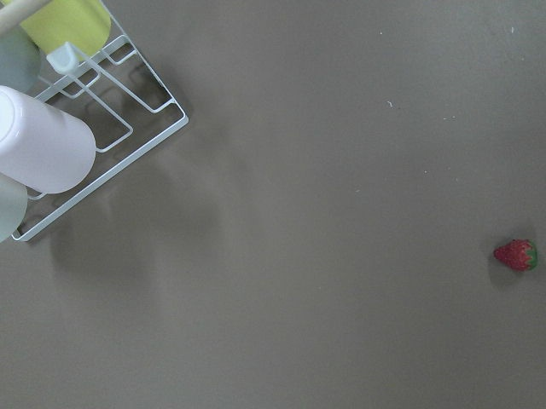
> Not the pixel distance, the real one: how far is the point at (427, 96) from the point at (500, 210)?
144 millimetres
> Would you say the point at (500, 210) lies more than 600 millimetres from where the camera is? (yes/no)
no
> Depth to the point at (164, 254), please.
423 millimetres
> In three-dimensional space, how far apart are the point at (164, 254) and the point at (518, 228)?
367 millimetres
> does the point at (16, 295) sit further than 250 millimetres away from the lens
(yes/no)
yes
